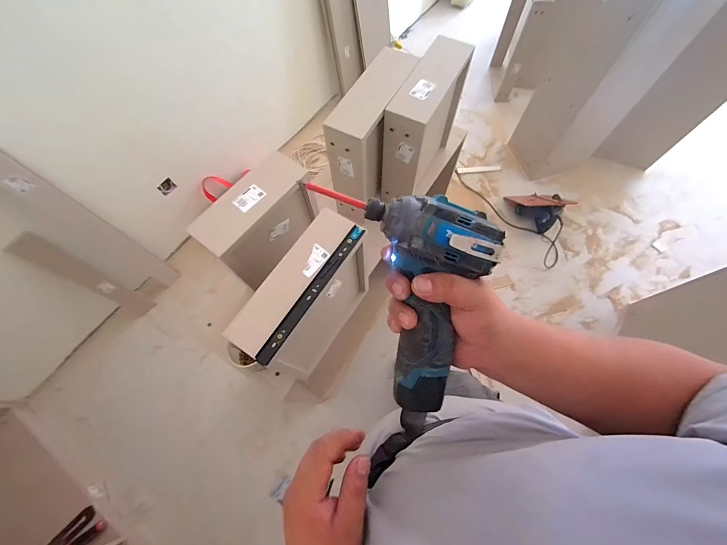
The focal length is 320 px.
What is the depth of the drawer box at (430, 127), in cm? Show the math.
Opposite edges: (441, 36), (391, 198)
Actual size ≈ 48.8 cm
Size in pixels = √((441 - 391)² + (198 - 36)²) = 170 px
Distance from the camera = focal length × actual size / size in pixels = 320 × 48.8 / 170 = 91.9 cm
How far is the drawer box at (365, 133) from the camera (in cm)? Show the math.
Opposite edges: (385, 47), (342, 193)
Actual size ≈ 43.1 cm
Size in pixels = √((385 - 342)² + (193 - 47)²) = 152 px
Distance from the camera = focal length × actual size / size in pixels = 320 × 43.1 / 152 = 90.7 cm
